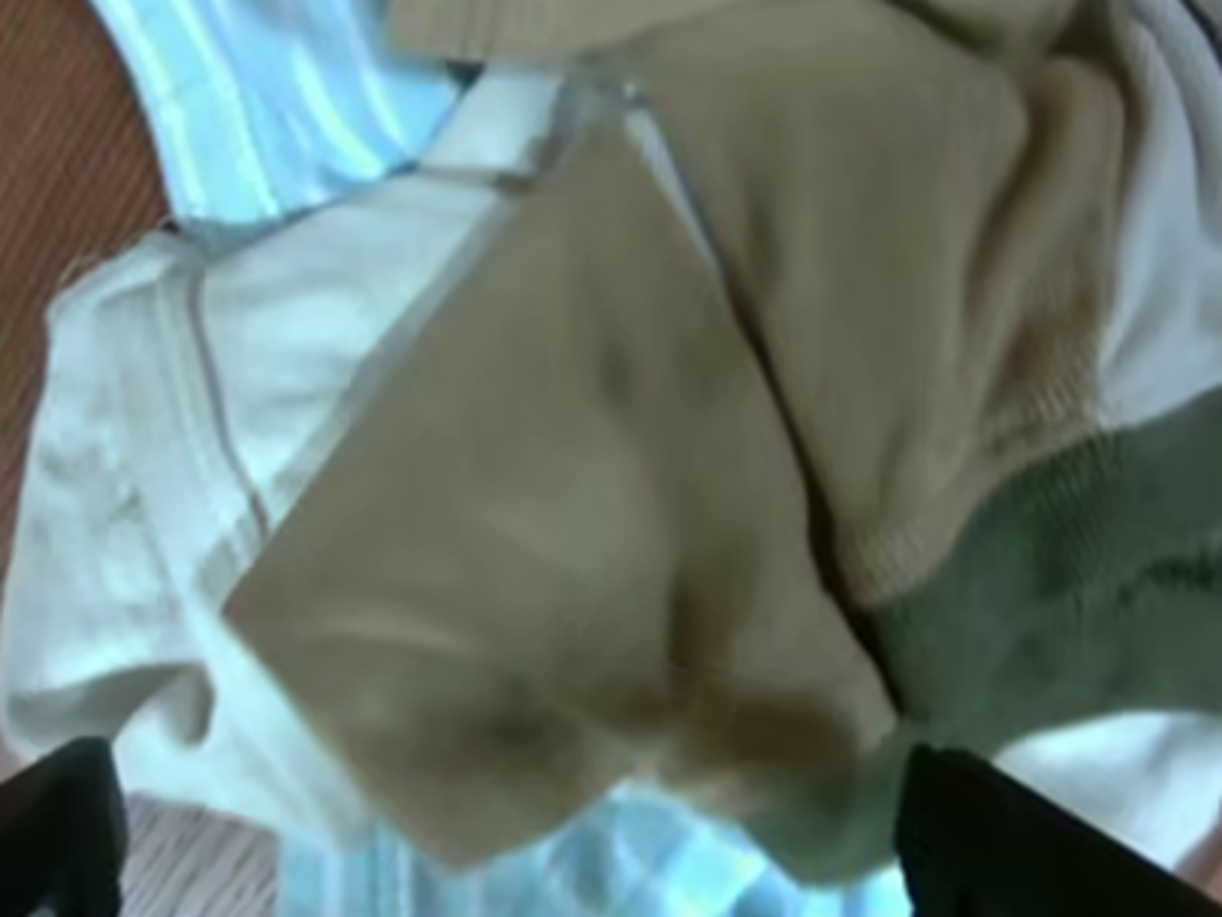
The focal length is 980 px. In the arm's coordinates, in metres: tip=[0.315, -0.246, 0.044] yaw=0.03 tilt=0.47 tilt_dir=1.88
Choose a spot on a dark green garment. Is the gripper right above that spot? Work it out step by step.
Dark green garment: pixel (1102, 604)
Spot straight below the gripper: (560, 723)
Offset right in the image ~ 0.062 m
Offset up in the image ~ 0.016 m
Image right, in the arm's axes = (cos(yaw), sin(yaw)) = (cos(0.03), sin(0.03)) = (1.000, 0.030)
Image up, in the arm's axes = (-sin(yaw), cos(yaw)) = (-0.030, 1.000)
Move = offset right * image right + offset up * image up = 0.062 * (1.000, 0.030) + 0.016 * (-0.030, 1.000) = (0.062, 0.018) m
New position = tip + move = (0.315, -0.246) + (0.062, 0.018) = (0.377, -0.228) m
Distance to move = sqrt(0.062**2 + 0.018**2) = 0.065 m
Lined up (within 0.02 m)? 0.065 >= 0.02, so no
